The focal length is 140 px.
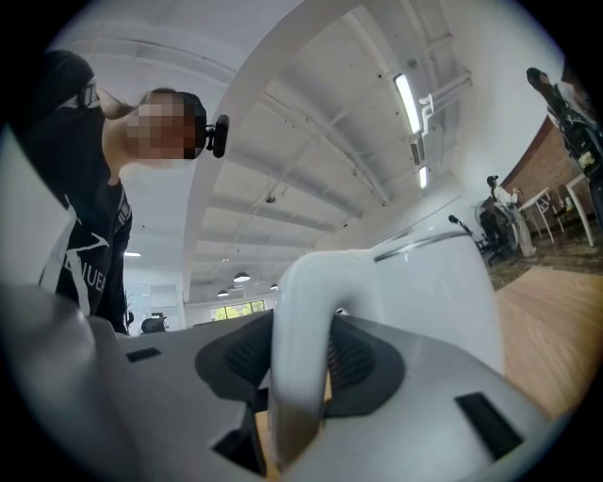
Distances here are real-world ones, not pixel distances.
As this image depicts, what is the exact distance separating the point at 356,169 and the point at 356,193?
132.9 cm

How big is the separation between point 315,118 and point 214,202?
2.918 metres

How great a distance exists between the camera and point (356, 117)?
79.90 inches

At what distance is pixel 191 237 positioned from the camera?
5.655 feet

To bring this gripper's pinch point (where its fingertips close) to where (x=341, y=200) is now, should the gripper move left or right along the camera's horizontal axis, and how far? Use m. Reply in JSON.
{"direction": "right", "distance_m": 1.285}

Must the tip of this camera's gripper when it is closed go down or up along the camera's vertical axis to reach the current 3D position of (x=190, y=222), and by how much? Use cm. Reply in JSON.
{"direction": "up", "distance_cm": 28.1}

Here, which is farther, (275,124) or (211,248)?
(211,248)

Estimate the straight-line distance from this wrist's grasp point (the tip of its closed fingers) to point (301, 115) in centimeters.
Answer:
265.7

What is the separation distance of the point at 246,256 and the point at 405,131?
6.847m

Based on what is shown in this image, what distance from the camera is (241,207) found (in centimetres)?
364.2

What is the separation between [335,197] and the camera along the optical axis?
435.5 cm

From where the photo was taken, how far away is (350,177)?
3.645m

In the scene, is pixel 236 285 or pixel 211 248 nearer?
pixel 211 248

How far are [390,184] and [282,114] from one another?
410.6 centimetres

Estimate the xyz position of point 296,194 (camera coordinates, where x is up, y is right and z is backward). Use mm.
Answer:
(1340, -206, -3947)

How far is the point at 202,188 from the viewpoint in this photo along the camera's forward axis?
1.154 m

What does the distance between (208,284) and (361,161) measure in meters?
8.163

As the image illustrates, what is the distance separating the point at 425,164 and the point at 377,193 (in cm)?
180.7

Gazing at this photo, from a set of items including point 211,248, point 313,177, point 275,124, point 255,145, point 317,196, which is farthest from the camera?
point 211,248

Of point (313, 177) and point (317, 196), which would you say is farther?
point (317, 196)

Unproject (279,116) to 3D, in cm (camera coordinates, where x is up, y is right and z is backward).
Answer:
(191.9, -37.0, -174.7)

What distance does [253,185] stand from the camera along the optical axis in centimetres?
319.3

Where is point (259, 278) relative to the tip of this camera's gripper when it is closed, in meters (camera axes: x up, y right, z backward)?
(-2.069, -2.497, -7.646)

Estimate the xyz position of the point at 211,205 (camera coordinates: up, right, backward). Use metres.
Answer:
(0.875, -2.271, -3.095)

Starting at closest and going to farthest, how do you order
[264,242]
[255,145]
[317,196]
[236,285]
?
[255,145] < [317,196] < [264,242] < [236,285]

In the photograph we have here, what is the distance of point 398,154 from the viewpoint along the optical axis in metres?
3.027

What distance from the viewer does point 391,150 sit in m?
2.859
